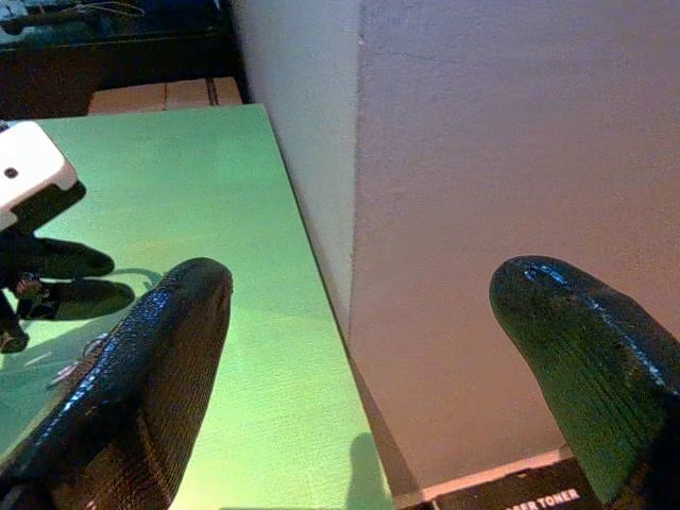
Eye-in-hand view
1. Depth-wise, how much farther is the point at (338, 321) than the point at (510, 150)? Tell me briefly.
by 9.9 centimeters
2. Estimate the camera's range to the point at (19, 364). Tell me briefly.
Approximately 29.7 centimeters.
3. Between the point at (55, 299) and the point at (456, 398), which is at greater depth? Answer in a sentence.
The point at (456, 398) is more distant.
